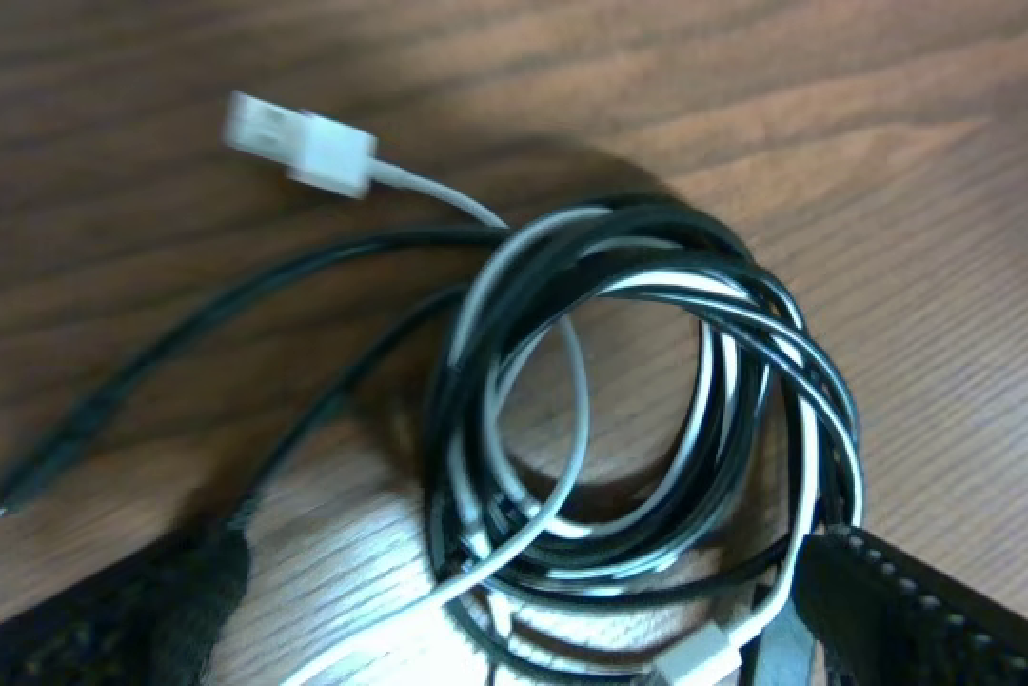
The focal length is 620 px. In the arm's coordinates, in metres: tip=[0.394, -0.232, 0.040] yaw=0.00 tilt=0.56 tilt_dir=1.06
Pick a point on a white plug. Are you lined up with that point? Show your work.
White plug: pixel (299, 140)
Spot straight below the gripper: (478, 518)
Error right in the image ~ -0.035 m
Error up in the image ~ 0.074 m
Image right, in the arm's axes = (cos(yaw), sin(yaw)) = (cos(0.00), sin(0.00)) = (1.000, 0.000)
Image up, in the arm's axes = (-sin(yaw), cos(yaw)) = (0.000, 1.000)
Move = error right * image right + error up * image up = -0.035 * (1.000, 0.000) + 0.074 * (0.000, 1.000) = (-0.035, 0.074) m
Goal = tip + move = (0.394, -0.232) + (-0.035, 0.074) = (0.359, -0.158) m
Distance to move = sqrt((-0.035)**2 + 0.074**2) = 0.082 m
Lined up (within 0.02 m)? 0.082 >= 0.02, so no
